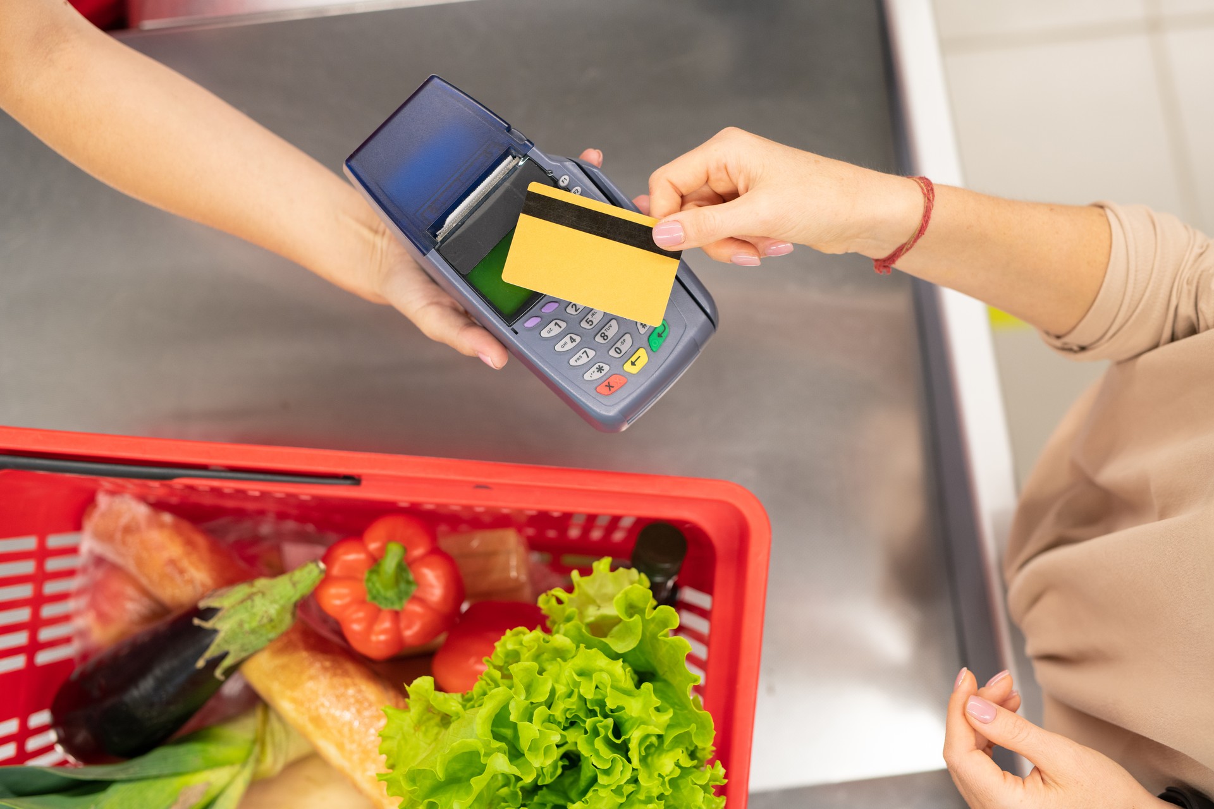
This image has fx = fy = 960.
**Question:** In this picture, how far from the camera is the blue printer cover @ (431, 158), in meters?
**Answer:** 0.524 m.

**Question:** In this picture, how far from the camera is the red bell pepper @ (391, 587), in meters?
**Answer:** 0.582 m.

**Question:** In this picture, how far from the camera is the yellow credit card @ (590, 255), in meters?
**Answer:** 0.486 m.

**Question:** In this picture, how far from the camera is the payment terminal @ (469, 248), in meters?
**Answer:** 0.515 m.

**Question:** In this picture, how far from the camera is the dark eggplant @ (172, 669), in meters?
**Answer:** 0.547 m.

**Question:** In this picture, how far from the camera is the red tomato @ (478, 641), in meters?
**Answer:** 0.566 m.

